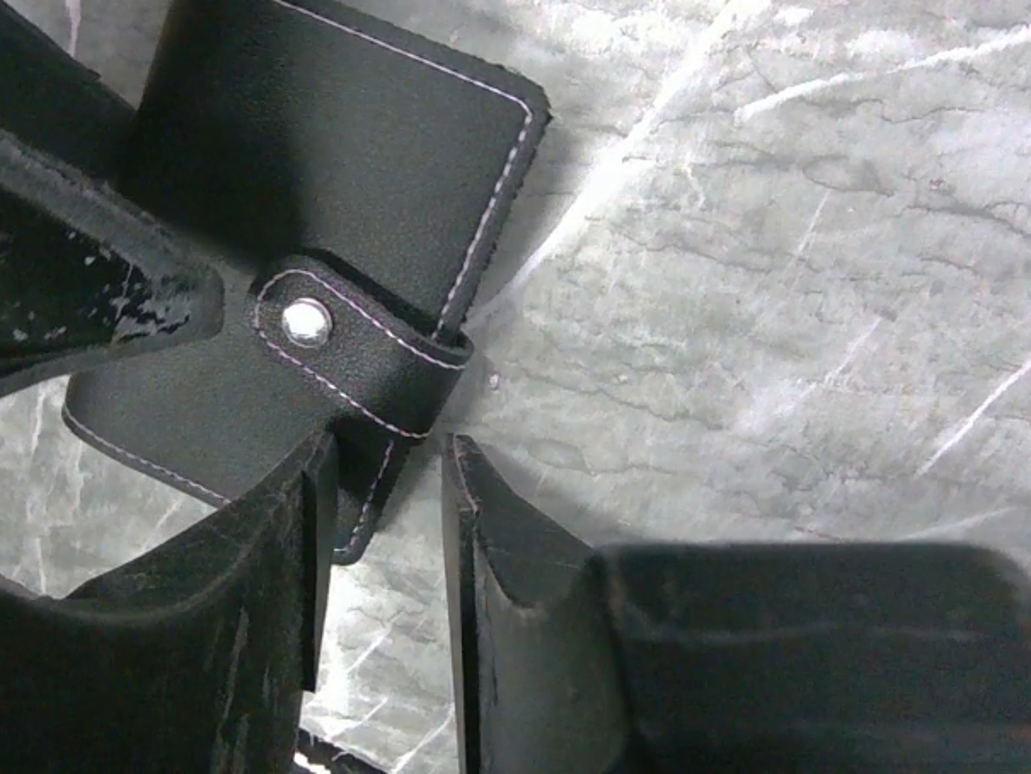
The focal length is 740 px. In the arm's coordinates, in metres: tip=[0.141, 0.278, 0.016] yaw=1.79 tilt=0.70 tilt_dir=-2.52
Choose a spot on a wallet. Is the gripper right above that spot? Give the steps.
Wallet: pixel (334, 138)
Where the gripper would land: (392, 454)
Offset right in the image ≈ -0.007 m
Offset up in the image ≈ 0.060 m
Image right, in the arm's axes = (cos(yaw), sin(yaw)) = (cos(1.79), sin(1.79)) = (-0.217, 0.976)
Image up, in the arm's axes = (-sin(yaw), cos(yaw)) = (-0.976, -0.217)
Move = offset right × image right + offset up × image up = -0.007 × (-0.217, 0.976) + 0.060 × (-0.976, -0.217) = (-0.057, -0.020) m
Goal = tip + move = (0.141, 0.278) + (-0.057, -0.020) = (0.084, 0.258) m
Distance to move = √((-0.057)² + (-0.020)²) = 0.060 m
Lined up (within 0.02 m)? 0.060 ≥ 0.02, so no
